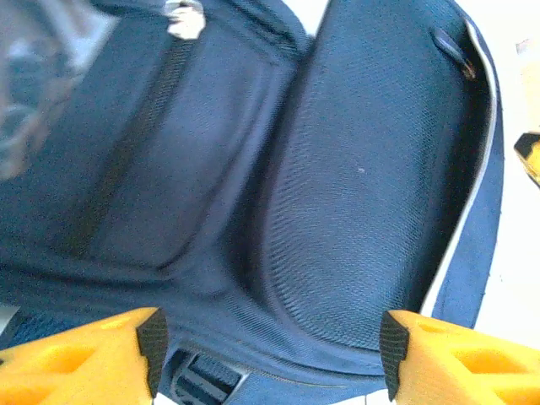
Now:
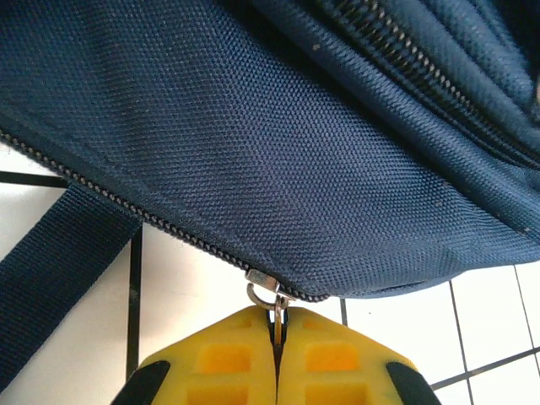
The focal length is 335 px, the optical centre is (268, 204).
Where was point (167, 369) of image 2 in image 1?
on the gripper
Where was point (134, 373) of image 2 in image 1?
on the gripper
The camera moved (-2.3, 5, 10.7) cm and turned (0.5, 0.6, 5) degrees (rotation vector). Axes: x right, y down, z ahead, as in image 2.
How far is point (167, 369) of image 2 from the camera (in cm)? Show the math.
Same point in image 1: it moves with the camera, so can't triangulate
Depth ≈ 6.1 cm
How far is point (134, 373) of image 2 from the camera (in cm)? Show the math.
Same point in image 1: it moves with the camera, so can't triangulate
Depth ≈ 6.1 cm
